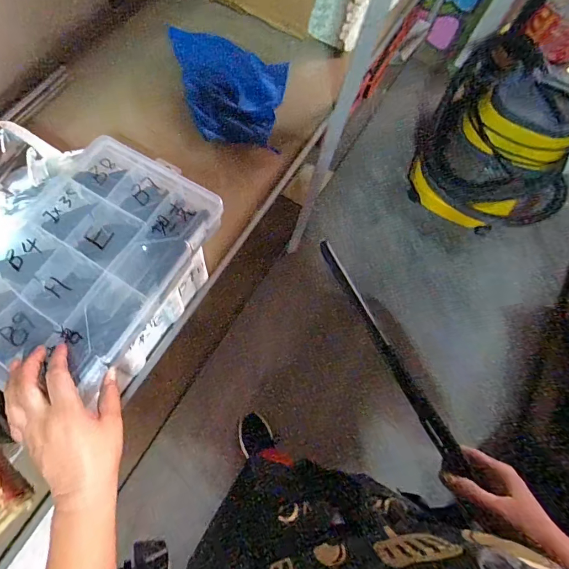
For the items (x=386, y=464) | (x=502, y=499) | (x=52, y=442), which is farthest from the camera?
(x=386, y=464)

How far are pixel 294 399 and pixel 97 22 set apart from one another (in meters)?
1.16

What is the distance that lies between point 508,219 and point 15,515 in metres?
1.54

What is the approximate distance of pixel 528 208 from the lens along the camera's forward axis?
1374 millimetres

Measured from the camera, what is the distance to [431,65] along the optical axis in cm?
165.1

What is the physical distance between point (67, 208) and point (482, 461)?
54.3 cm

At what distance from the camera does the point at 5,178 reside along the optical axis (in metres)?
0.47

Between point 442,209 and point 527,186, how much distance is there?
26.7 centimetres

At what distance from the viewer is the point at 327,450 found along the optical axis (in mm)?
1222

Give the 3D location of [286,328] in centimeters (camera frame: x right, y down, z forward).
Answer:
(-0.7, 13.1, 126.5)

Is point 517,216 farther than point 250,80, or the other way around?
point 517,216

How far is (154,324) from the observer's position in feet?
1.74

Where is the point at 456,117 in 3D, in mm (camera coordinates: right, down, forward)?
(589, -598, 1375)

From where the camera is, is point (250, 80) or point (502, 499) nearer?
point (502, 499)

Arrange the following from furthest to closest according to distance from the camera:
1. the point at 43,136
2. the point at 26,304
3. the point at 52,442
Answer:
the point at 43,136, the point at 26,304, the point at 52,442

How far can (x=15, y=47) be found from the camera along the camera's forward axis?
685 millimetres

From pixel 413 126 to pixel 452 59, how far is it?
18.32 inches

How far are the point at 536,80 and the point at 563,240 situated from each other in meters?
0.54

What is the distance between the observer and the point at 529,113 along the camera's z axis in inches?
48.65

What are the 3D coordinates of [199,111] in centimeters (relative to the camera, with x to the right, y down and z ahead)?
(-17.9, -36.0, 73.2)

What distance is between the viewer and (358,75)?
2.220 ft

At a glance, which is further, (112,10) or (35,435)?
(112,10)

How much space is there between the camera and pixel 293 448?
4.058 feet
